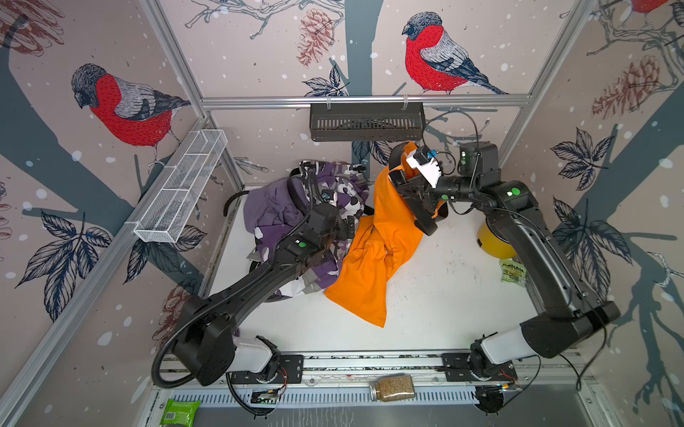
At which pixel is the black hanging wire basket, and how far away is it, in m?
(329, 122), 0.959 m
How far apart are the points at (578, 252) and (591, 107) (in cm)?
40.1
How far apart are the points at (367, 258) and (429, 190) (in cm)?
43.1
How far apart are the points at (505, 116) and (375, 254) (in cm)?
74.7
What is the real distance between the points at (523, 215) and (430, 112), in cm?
66.9
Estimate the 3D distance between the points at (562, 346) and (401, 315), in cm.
48.6
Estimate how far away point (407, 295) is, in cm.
88.3
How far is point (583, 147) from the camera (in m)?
0.715
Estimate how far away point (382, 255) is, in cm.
92.6
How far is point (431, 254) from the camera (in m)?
0.995
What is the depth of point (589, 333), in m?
0.395
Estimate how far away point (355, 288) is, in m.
0.894
